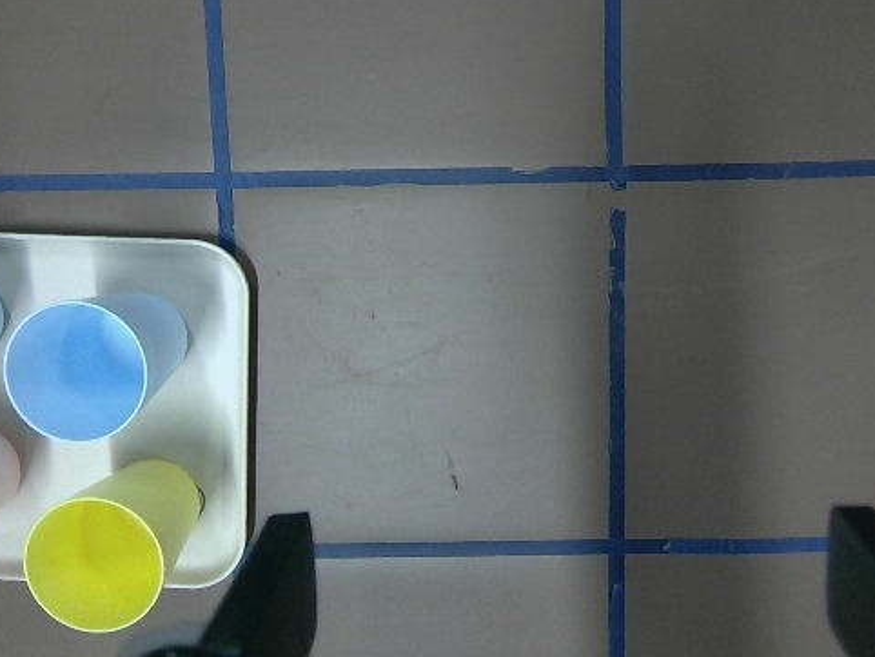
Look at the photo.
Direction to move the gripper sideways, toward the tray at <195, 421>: left.
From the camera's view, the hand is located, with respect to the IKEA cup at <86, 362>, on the right.
